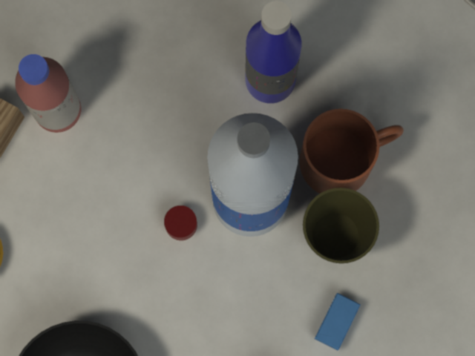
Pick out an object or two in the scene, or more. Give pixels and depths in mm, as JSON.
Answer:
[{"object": "bottle", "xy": [272, 55], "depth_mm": 1256}]

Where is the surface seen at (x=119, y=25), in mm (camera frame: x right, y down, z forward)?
(-141, -183, 1433)

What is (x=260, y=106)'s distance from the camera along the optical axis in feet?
4.637

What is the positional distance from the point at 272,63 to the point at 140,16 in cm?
23.8

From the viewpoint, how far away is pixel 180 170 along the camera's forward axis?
139.8cm

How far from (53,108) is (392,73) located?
0.405m

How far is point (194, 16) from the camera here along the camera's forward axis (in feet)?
4.708

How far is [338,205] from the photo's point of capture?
1360 millimetres

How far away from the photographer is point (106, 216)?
138.8cm

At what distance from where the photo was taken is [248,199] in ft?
3.785

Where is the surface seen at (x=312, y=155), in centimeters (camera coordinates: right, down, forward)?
(8.7, -2.6, 139.8)

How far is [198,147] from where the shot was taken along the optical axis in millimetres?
1404

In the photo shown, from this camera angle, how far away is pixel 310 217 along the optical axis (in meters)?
1.336

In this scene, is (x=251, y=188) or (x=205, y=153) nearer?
(x=251, y=188)

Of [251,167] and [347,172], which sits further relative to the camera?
[347,172]

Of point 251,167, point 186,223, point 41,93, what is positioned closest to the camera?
point 251,167

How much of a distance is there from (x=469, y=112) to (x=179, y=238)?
373 millimetres

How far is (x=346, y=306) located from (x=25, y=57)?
448mm
